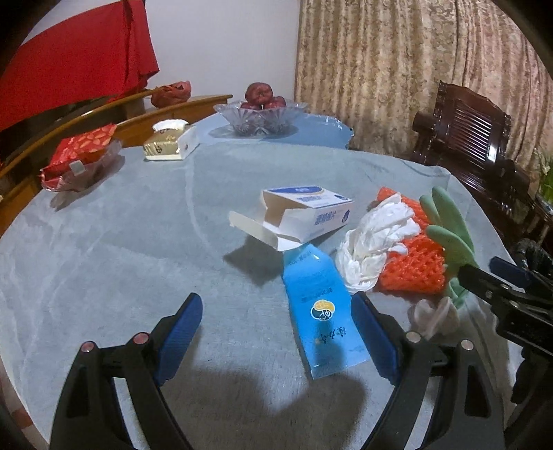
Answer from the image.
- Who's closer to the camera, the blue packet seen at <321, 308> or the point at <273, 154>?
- the blue packet seen at <321, 308>
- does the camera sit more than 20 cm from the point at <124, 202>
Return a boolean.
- true
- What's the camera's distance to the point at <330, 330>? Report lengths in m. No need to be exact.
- 0.13 m
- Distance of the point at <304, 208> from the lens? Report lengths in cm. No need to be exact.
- 15 cm
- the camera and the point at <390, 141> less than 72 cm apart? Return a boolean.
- false
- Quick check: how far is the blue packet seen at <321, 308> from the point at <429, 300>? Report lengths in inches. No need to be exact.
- 5 in
